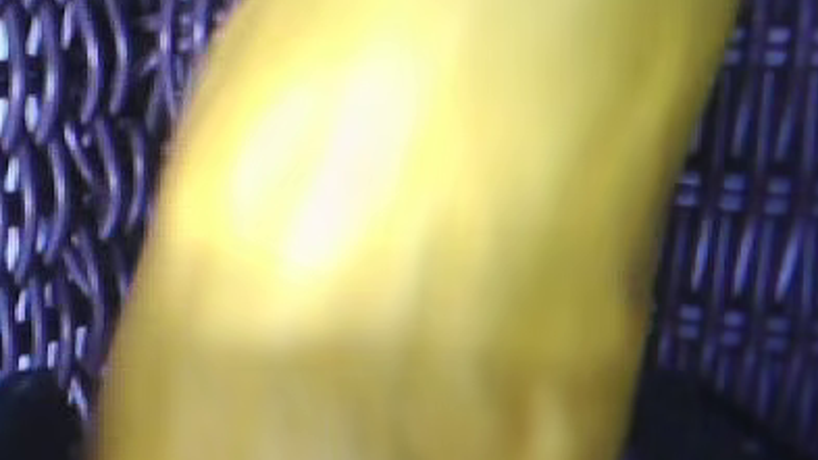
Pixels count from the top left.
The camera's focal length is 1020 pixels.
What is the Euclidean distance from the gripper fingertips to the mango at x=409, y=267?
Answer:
29 millimetres in a straight line.
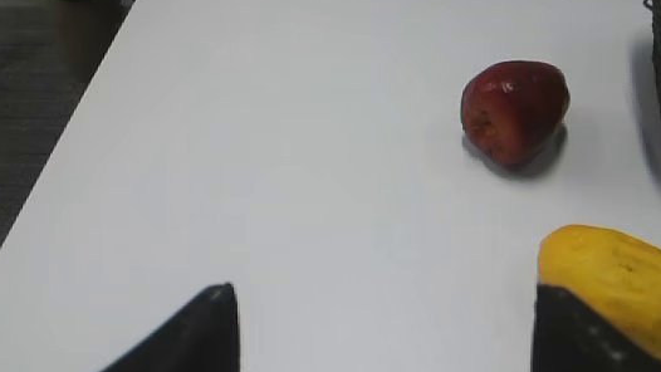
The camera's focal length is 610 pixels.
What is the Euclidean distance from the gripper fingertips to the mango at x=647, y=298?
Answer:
264 millimetres in a straight line.
